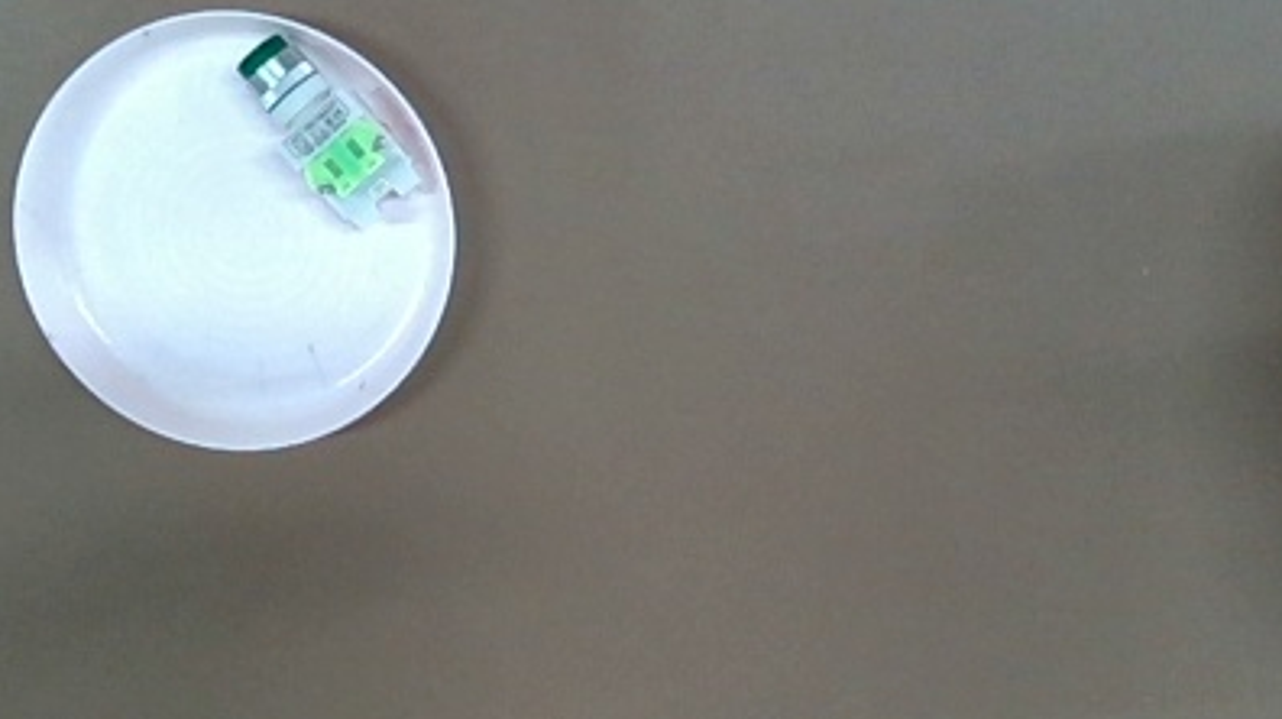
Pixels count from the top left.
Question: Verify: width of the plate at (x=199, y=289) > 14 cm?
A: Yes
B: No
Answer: A

